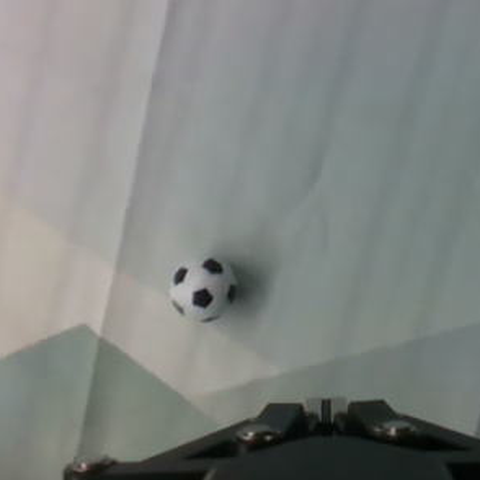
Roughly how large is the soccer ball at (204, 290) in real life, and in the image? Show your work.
Real size ≈ 3.6 cm
Opposite edges: (171, 300), (235, 282)
Size in the image = √((235 − 171)² + (300 − 282)²) = 66 px
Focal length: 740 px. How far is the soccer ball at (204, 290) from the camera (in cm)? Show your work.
Depth = focal length × real size / size in the image = 740 × 3.6 / 66 = 40.4 cm
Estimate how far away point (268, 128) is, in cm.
39.3
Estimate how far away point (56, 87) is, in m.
0.398
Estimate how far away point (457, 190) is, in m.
0.389
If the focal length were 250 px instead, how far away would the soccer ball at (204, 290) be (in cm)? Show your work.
Depth = focal length × real size / size in the image = 250 × 3.6 / 66 = 13.6 cm
